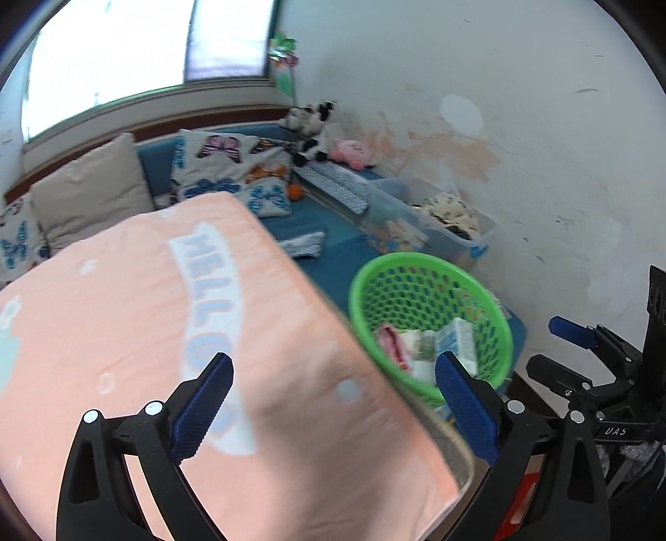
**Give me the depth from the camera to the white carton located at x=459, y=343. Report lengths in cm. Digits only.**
38.3

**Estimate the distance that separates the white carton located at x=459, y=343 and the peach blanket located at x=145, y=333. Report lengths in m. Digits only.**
0.465

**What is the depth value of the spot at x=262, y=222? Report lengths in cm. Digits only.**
104.3

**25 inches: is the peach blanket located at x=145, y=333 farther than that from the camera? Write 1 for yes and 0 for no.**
0

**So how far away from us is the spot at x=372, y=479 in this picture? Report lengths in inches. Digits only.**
7.1

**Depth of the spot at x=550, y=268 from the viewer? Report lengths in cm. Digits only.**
66.1

